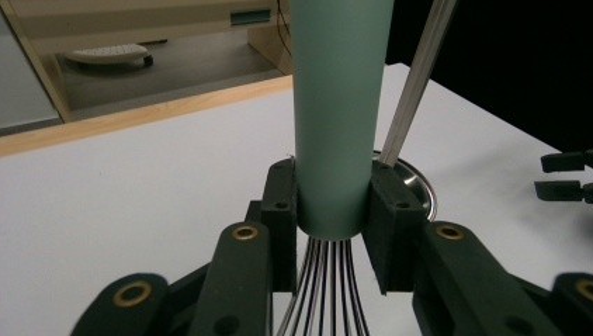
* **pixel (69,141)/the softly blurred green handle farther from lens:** pixel (69,141)
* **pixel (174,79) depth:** 175.0 centimeters
